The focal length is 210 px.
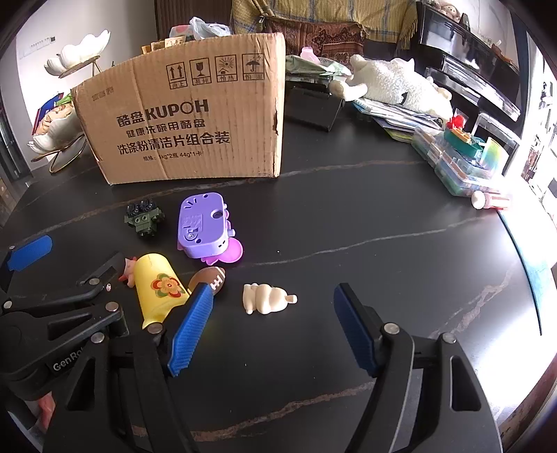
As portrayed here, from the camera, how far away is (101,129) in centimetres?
16.1

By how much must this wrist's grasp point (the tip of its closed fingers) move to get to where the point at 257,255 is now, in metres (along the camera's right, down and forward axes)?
(-0.013, -0.013, 0.043)

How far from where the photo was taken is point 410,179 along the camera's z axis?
9.55 inches

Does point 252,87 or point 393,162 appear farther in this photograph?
point 393,162

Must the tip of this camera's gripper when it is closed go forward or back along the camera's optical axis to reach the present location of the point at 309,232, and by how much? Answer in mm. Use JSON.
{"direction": "forward", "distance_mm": 58}

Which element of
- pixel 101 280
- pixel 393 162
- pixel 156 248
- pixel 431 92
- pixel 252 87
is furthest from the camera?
pixel 431 92

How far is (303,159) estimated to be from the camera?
25.9cm

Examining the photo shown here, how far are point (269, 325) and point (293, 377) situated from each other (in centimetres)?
4.0

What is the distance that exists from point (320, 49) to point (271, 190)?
1.478 metres

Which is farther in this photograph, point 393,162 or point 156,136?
point 393,162

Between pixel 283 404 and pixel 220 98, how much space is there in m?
0.233

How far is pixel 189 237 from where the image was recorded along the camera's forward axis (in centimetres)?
15.1

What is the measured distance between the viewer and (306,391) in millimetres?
107

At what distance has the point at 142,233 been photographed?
0.172 m

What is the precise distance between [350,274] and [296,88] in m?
0.345

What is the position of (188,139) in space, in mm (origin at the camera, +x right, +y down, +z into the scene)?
(-82, -86, 186)

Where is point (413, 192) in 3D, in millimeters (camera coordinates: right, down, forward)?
(178, -44, 226)

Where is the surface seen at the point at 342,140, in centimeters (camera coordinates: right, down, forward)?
(10.6, -13.0, 29.4)

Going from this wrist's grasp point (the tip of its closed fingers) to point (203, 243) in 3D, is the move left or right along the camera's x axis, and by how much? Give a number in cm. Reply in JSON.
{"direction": "left", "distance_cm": 5.1}

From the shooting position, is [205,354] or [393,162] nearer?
[205,354]

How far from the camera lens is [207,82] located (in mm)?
141

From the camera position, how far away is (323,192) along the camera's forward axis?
0.721 feet

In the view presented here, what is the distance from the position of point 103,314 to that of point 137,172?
20.0 cm

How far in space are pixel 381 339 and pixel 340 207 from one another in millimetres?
160

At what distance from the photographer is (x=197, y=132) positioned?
0.181 meters

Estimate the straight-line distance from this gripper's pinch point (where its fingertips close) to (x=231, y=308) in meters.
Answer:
0.041

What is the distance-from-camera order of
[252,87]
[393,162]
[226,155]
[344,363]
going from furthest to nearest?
[393,162]
[226,155]
[252,87]
[344,363]
